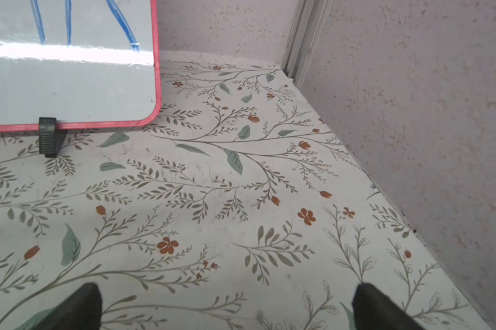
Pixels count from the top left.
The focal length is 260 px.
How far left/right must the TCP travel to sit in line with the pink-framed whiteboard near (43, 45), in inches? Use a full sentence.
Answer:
Lining my fingers up with the pink-framed whiteboard near (43, 45) takes a sideways move of 6.7 inches to the left.
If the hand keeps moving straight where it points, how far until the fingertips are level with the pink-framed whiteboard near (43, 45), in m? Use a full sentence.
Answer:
The approach-axis offset between the TCP and the pink-framed whiteboard near (43, 45) is 0.191 metres.
